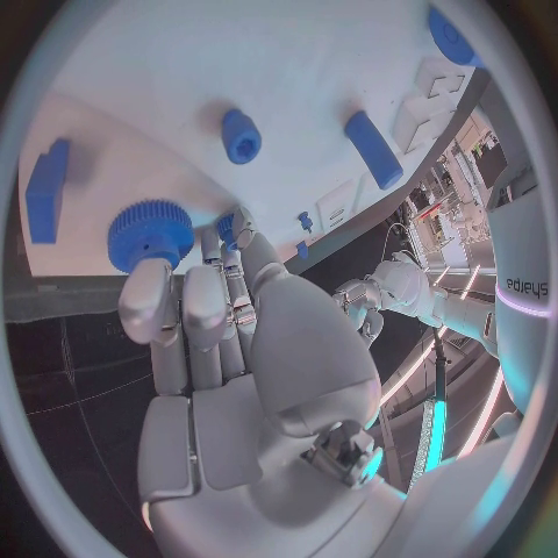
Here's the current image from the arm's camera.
### Not the pixel distance, the real one: how far is the point at (164, 169) from the point at (192, 187)?
(A) 22 mm (B) 11 mm
A

### Not the pixel distance, the real one: how far is the point at (341, 216) from the point at (297, 121)?
(A) 53 mm (B) 26 mm (C) 107 mm (D) 218 mm
D

### Not the pixel distance, the real one: how far is the point at (357, 142) from the point at (343, 158)?
(A) 12 mm (B) 75 mm (C) 40 mm (D) 22 mm
C

### How far away from the viewer does the point at (315, 169) sit?
(A) 117 mm (B) 35 mm (C) 64 mm
A

### Does the point at (357, 142) or the point at (343, 158) sit farther from the camera?
(A) the point at (343, 158) (B) the point at (357, 142)
A

